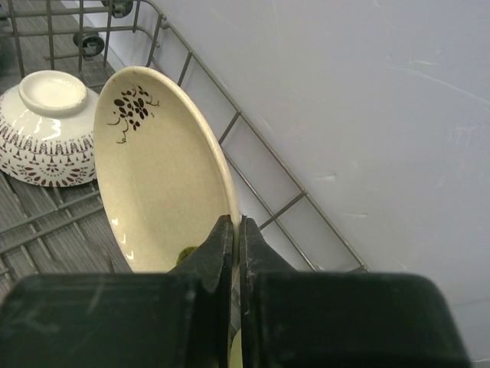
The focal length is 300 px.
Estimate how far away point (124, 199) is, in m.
0.224
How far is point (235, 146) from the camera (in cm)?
32.3
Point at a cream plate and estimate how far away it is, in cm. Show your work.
Location: (165, 184)
Endpoints: (121, 70), (188, 246)
Apparent span = √((188 − 121)² + (246 − 70)²) = 188 px
True span ≈ 11.1 cm
Distance = focal length × true span / apparent span = 300 × 11.1 / 188 = 17.7 cm
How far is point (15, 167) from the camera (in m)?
0.242
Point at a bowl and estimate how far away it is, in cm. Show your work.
Location: (48, 110)
Endpoints: (48, 70), (48, 186)
Apparent span = 186 − 70 = 116 px
True span ≈ 9.8 cm
Distance = focal length × true span / apparent span = 300 × 9.8 / 116 = 25.3 cm
